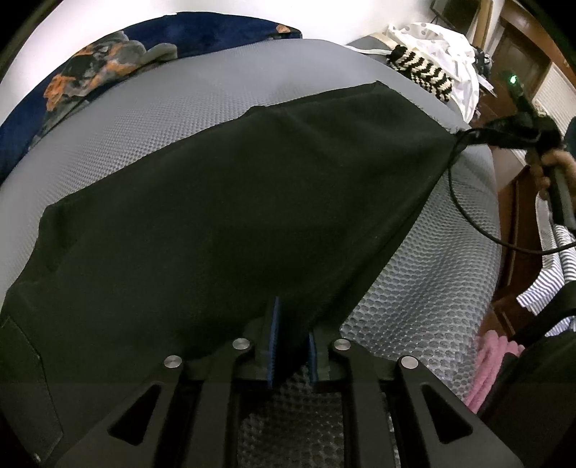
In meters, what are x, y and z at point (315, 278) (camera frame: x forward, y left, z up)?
(0.136, -0.016, -0.022)

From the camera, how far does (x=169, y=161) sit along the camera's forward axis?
162 mm

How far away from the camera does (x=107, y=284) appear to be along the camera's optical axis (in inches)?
4.55

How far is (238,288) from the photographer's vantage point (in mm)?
129

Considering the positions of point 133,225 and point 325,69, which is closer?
point 133,225

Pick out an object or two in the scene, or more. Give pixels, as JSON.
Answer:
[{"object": "grey mesh mattress", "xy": [187, 94]}]

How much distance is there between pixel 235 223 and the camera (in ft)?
0.48

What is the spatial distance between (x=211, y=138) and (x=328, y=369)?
19.5 centimetres

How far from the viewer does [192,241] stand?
0.14 m

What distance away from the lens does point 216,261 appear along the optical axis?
0.13 metres

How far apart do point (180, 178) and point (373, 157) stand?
6.71 inches

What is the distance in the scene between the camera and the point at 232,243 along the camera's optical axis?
0.14 meters

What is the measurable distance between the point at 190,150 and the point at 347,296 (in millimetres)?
171

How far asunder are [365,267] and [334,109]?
0.603 ft

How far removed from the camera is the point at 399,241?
16.0 centimetres

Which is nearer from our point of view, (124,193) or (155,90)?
(124,193)

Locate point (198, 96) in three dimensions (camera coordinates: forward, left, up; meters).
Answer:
(0.244, 0.127, 0.206)

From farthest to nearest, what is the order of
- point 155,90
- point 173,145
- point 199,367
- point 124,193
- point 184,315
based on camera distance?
point 155,90 → point 173,145 → point 124,193 → point 184,315 → point 199,367
